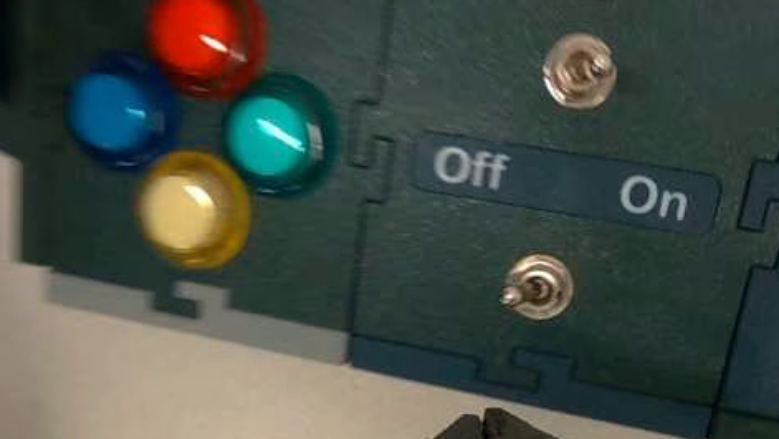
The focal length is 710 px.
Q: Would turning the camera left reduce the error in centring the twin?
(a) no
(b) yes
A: (a) no
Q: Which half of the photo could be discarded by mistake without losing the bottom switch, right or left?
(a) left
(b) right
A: (a) left
